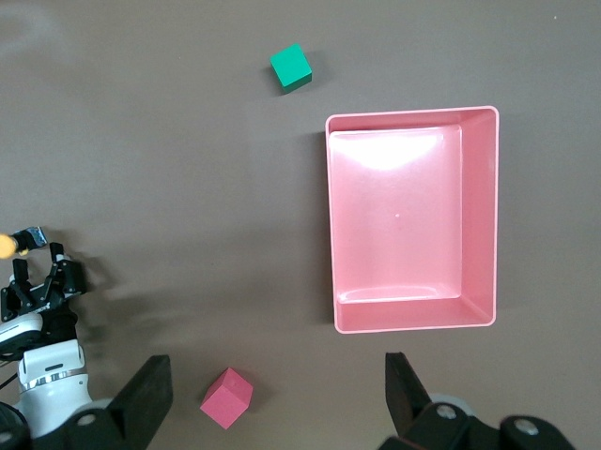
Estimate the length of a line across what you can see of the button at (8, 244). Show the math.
Actual size ≈ 3.8 cm
Opposite edges: (8, 234), (8, 258)
Apparent size = 258 - 234 = 24 px
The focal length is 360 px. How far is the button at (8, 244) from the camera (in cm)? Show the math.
Distance = focal length * actual size / apparent size = 360 * 3.8 / 24 = 57.0 cm
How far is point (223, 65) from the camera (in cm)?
59.3
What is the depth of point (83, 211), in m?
0.633
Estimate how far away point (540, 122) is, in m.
0.594
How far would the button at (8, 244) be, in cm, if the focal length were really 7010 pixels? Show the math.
Distance = focal length * actual size / apparent size = 7010 * 3.8 / 24 = 1109.9 cm
